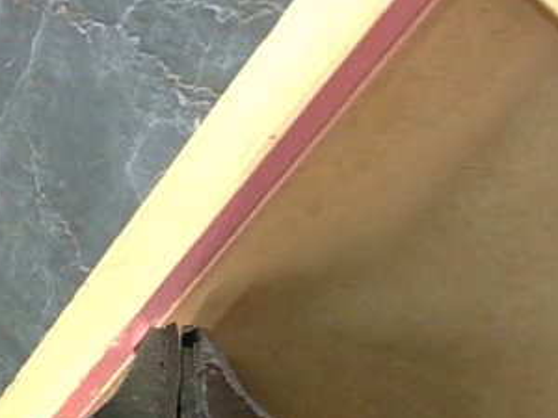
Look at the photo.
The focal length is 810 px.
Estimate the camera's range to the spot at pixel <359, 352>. Roughly 134 millimeters.
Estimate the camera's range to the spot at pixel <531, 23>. Roughly 120 millimeters.
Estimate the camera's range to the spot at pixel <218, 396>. Roughly 104 millimeters.
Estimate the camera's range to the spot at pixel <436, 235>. Roughly 127 millimeters.
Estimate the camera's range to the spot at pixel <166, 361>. Roughly 121 millimeters.
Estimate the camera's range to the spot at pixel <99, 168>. Roughly 194 millimeters.
